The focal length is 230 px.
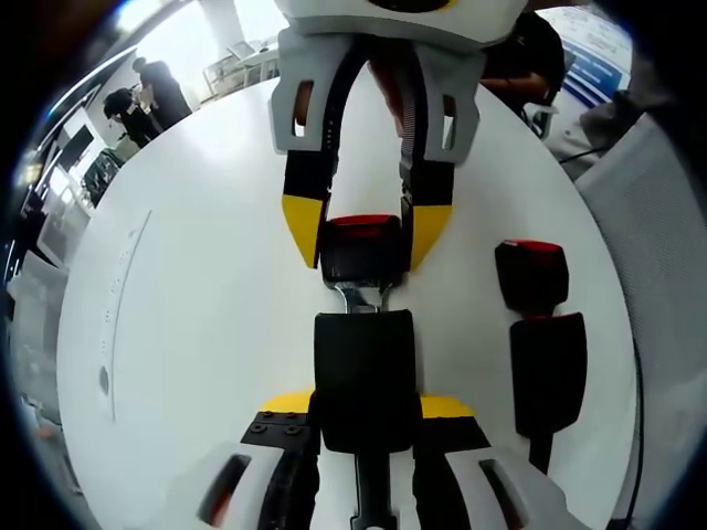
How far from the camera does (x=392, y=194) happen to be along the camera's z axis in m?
0.181

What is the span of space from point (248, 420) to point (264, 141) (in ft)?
0.963

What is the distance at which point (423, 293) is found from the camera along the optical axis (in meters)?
0.148

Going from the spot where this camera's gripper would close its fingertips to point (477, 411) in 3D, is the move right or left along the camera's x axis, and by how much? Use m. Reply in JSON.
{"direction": "right", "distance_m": 0.066}

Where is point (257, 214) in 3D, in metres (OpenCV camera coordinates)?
(-0.093, -0.059, 0.185)

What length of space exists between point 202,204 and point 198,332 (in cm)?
14.4

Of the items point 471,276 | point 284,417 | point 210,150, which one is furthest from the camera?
point 210,150

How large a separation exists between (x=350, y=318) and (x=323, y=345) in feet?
0.062

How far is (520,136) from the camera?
0.713 ft

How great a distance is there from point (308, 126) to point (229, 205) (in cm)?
15.3

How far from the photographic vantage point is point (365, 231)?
134 mm

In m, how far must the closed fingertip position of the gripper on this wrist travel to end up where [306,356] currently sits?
0.047

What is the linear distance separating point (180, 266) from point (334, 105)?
0.646 ft

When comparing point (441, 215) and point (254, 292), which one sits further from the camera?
point (254, 292)

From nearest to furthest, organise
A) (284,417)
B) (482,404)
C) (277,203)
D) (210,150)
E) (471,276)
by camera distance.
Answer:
(284,417) → (482,404) → (471,276) → (277,203) → (210,150)

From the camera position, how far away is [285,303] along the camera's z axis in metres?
0.152

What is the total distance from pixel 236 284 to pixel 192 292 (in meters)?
0.050

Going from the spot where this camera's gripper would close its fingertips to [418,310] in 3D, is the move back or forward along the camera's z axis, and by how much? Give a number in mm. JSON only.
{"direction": "forward", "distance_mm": 28}

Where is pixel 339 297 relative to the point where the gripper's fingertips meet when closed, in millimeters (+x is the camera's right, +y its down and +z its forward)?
(-19, -48, 35)

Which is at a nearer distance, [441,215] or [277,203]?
[441,215]

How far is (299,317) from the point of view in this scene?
0.148m

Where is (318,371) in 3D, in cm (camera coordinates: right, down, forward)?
(-2.2, 4.4, 10.7)

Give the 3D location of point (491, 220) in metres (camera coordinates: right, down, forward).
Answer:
(0.103, -0.050, 0.166)

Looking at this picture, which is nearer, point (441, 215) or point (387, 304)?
point (441, 215)

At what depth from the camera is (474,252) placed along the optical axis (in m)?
0.156

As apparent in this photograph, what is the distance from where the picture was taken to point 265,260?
167 mm

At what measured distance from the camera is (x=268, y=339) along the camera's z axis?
5.64 inches
